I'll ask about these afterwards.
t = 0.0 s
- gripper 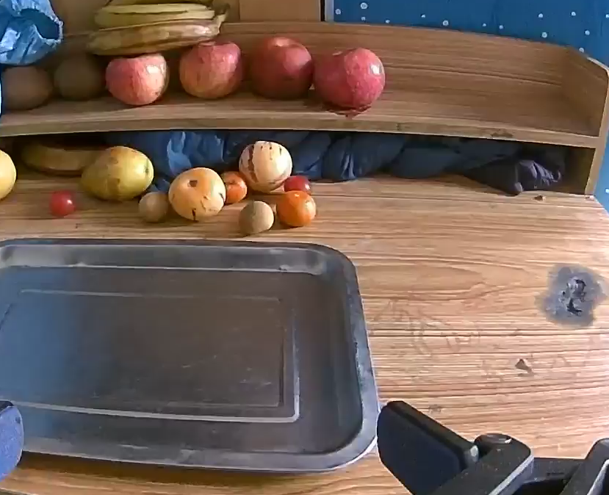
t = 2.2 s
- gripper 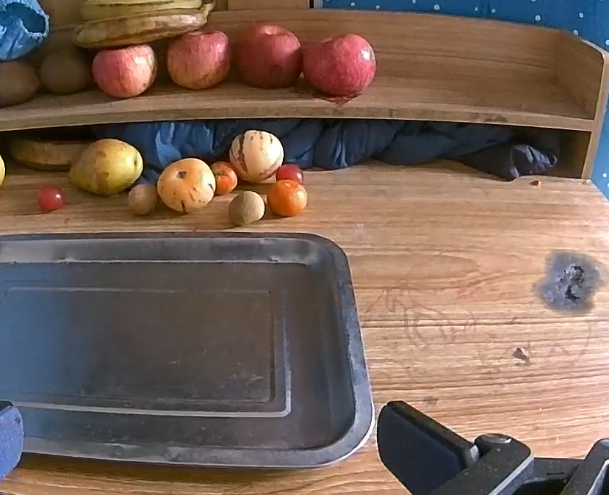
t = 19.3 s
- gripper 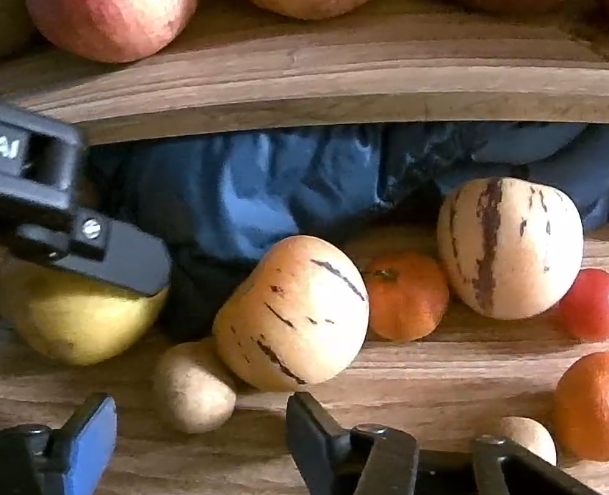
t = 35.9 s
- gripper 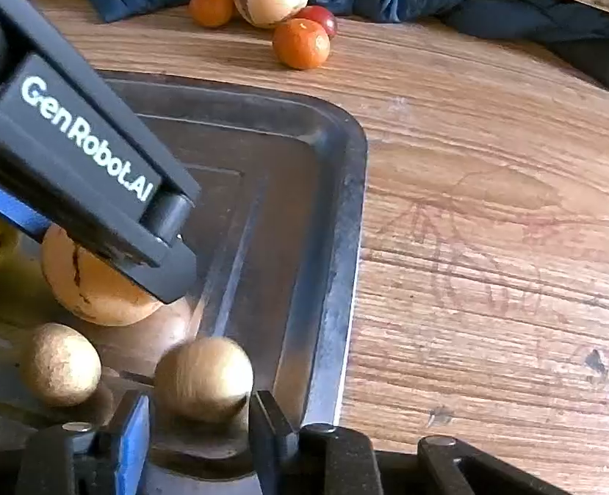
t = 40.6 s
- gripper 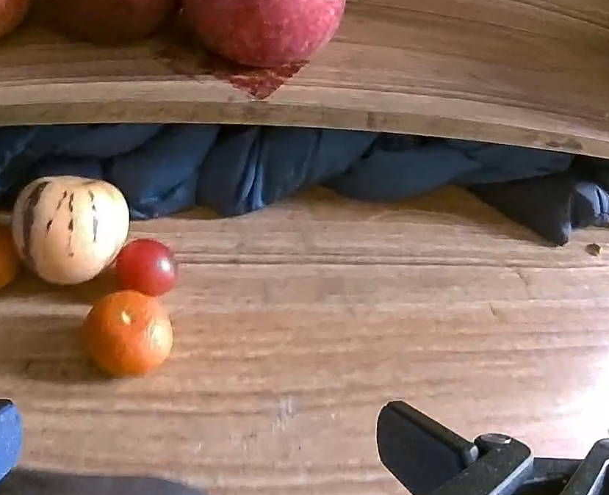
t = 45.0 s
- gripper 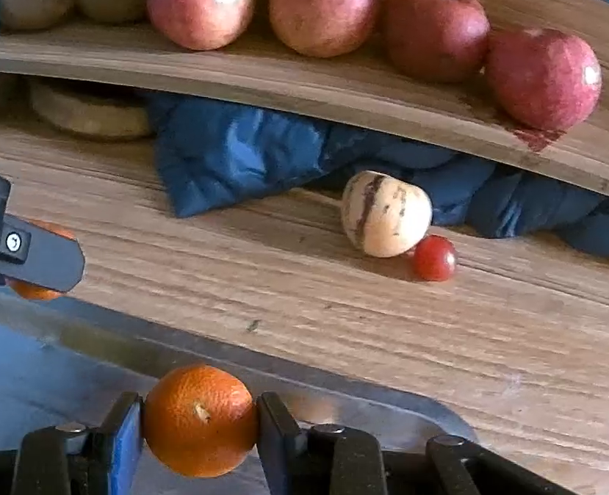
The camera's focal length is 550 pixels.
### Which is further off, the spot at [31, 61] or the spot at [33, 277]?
Between the spot at [33, 277] and the spot at [31, 61], the one that lies farther from the camera is the spot at [31, 61].

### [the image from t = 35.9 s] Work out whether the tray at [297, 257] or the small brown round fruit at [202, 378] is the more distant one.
Comparing how far the tray at [297, 257] and the small brown round fruit at [202, 378] are from the camera, the farther is the tray.

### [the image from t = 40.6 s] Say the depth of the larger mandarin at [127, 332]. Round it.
The larger mandarin at [127, 332] lies at roughly 19 centimeters from the camera.

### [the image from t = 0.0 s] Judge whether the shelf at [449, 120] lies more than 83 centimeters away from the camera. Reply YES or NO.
NO

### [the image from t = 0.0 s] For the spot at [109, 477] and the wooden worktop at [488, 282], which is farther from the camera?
Of the two, the spot at [109, 477] and the wooden worktop at [488, 282], the farther is the wooden worktop at [488, 282].

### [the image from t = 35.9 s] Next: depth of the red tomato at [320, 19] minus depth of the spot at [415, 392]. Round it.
The offset in depth of the red tomato at [320, 19] relative to the spot at [415, 392] is 14 centimeters.

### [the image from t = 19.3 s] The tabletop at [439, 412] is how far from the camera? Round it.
As far as I can tell, the tabletop at [439, 412] is 16 centimeters from the camera.

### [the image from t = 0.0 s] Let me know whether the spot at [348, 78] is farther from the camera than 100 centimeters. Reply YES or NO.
NO

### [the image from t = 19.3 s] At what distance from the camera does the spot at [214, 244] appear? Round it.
The range from the camera to the spot at [214, 244] is 18 centimeters.

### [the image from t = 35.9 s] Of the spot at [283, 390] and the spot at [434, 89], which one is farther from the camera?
Of the spot at [434, 89] and the spot at [283, 390], the more distant from the viewpoint is the spot at [434, 89].

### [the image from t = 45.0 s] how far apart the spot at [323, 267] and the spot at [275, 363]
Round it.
The distance from the spot at [323, 267] to the spot at [275, 363] is 8 centimeters.

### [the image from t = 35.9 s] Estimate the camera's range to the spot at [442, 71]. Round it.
The spot at [442, 71] lies at roughly 33 centimeters from the camera.

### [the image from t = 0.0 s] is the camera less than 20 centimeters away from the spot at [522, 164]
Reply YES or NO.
NO

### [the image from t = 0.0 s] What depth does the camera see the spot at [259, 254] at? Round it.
The image puts the spot at [259, 254] at a depth of 41 centimeters.

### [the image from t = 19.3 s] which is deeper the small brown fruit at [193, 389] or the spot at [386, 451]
Looking at the small brown fruit at [193, 389] and the spot at [386, 451], the one further back is the small brown fruit at [193, 389].

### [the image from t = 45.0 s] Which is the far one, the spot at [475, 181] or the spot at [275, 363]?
Of the spot at [475, 181] and the spot at [275, 363], the more distant from the viewpoint is the spot at [475, 181].

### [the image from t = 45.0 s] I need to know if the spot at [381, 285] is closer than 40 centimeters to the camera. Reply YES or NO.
YES

